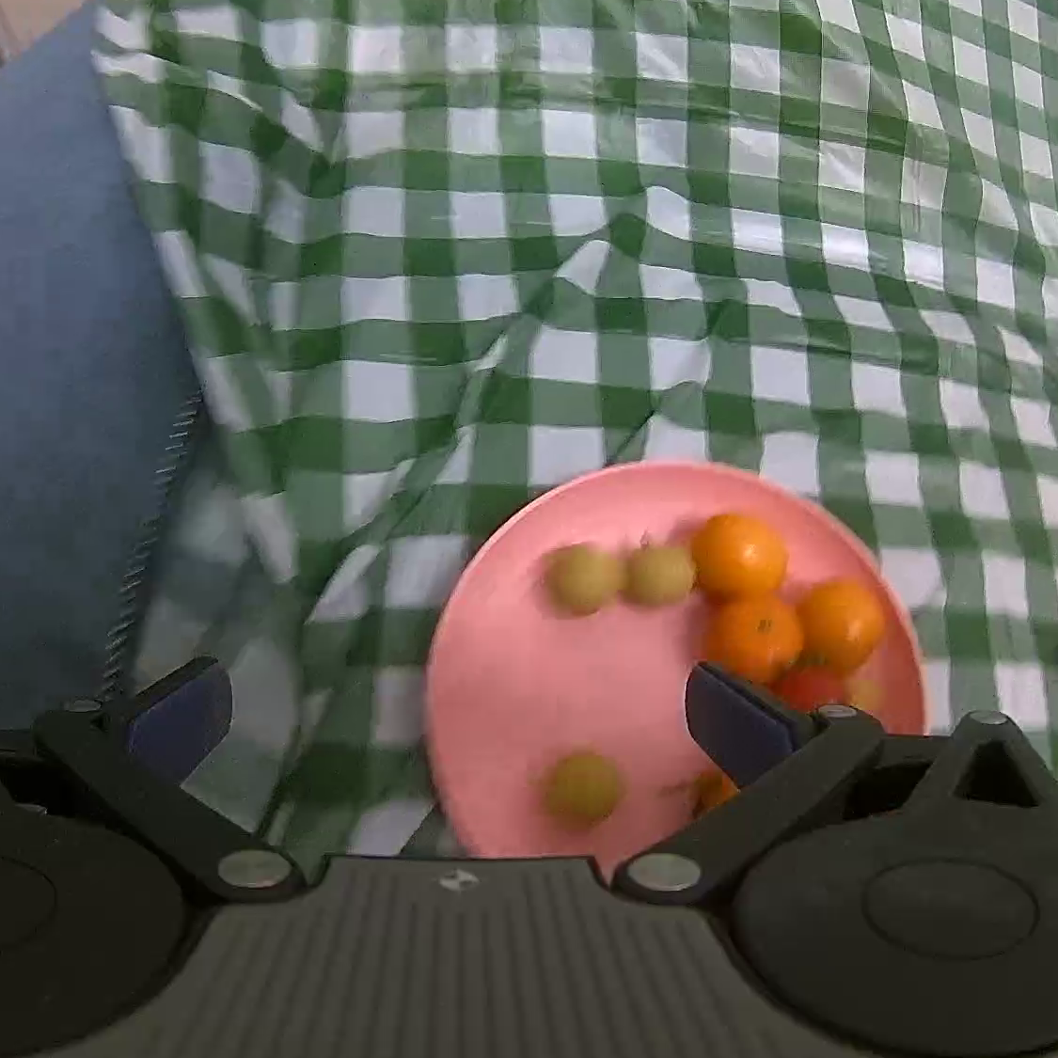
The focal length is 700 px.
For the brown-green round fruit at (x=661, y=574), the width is 1.1 in.
